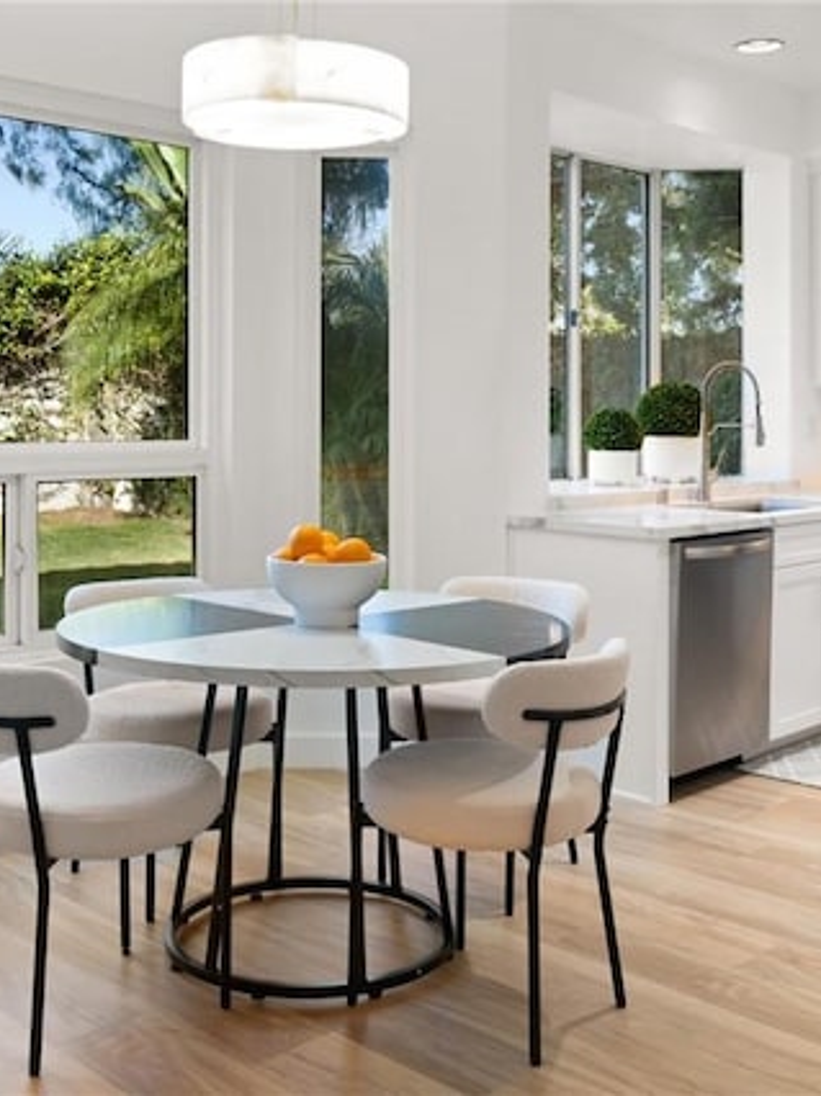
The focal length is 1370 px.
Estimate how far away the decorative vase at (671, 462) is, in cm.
542.2
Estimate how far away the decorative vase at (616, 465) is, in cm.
546.9
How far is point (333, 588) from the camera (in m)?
3.107
